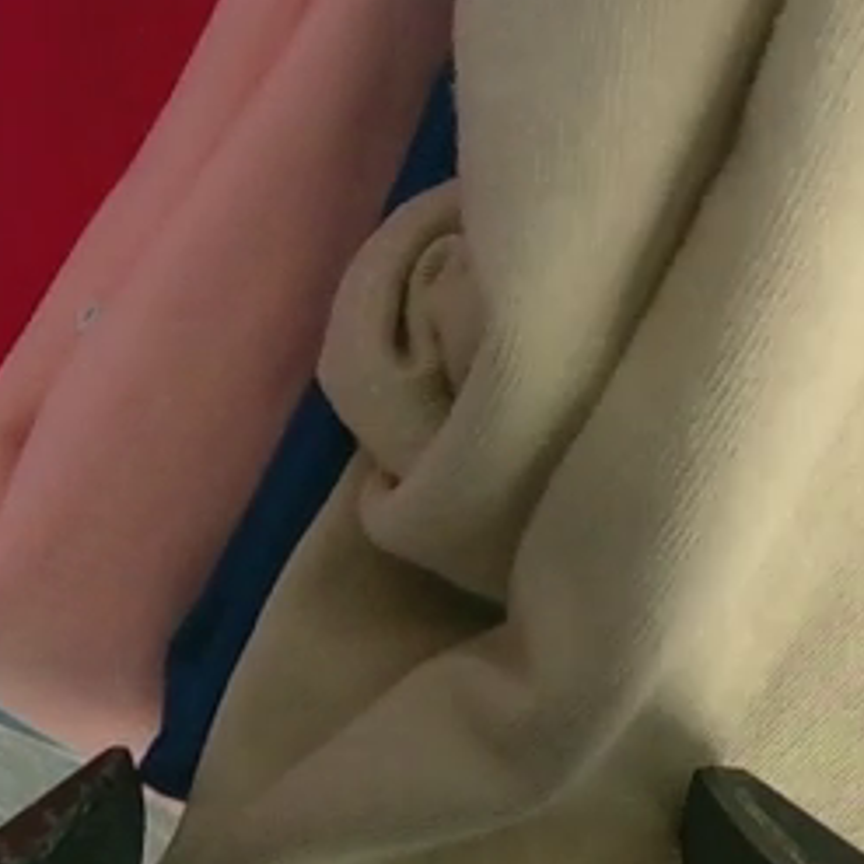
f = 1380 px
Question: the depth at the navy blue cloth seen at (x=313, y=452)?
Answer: About 6.0 inches.

